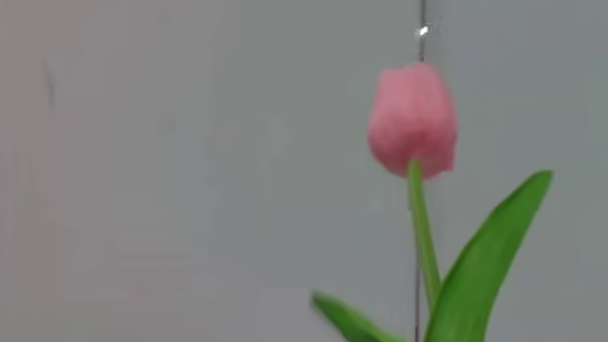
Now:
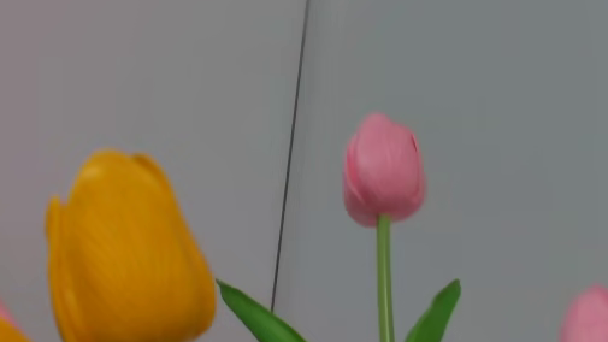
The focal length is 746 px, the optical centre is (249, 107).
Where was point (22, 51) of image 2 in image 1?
[113, 144]
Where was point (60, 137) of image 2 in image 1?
[163, 235]
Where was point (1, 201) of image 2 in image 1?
[105, 314]
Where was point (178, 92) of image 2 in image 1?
[288, 168]
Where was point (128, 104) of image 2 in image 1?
[233, 188]
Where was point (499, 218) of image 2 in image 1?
out of view
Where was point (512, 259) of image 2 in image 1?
out of view
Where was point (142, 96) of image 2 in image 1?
[248, 178]
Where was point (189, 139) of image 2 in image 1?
[305, 219]
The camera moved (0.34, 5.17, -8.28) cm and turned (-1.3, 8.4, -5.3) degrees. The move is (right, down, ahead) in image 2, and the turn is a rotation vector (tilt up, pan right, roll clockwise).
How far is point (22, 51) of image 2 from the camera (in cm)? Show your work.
Same point in image 1: (113, 144)
Lens distortion: small
Without the rotation = (113, 144) rotated by (1.3, -8.4, 5.3) degrees = (-6, 110)
Parallax in y = 110 − 51 = 59 px
Pixels from centre = 110 − 107 = 3 px
Depth = (focal length × move down − pixels from centre × move ahead) ÷ parallax = (746 × 5.17 − 3 × (-8.28)) ÷ 59 = (3856.82 − (-24.84)) ÷ 59 = 3881.66 ÷ 59 = 65.8 cm
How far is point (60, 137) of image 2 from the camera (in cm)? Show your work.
Same point in image 1: (163, 235)
Lens distortion: small
Without the rotation = (163, 235) rotated by (1.3, -8.4, 5.3) degrees = (39, 207)
Parallax in y = 207 − 137 = 70 px
Pixels from centre = 207 − 107 = 100 px
Depth = (focal length × move down − pixels from centre × move ahead) ÷ parallax = (746 × 5.17 − 100 × (-8.28)) ÷ 70 = (3856.82 − (-828)) ÷ 70 = 4684.82 ÷ 70 = 66.9 cm
